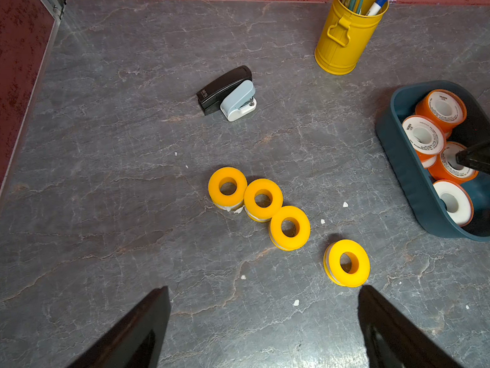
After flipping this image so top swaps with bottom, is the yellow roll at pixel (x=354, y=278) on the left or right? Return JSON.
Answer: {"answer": "right"}
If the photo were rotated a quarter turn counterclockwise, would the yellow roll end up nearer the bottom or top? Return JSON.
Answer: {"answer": "top"}
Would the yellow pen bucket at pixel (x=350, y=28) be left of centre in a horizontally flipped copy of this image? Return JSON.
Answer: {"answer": "yes"}
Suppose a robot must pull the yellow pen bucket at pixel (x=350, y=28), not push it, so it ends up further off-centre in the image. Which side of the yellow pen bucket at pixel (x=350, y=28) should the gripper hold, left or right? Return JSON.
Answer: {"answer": "right"}
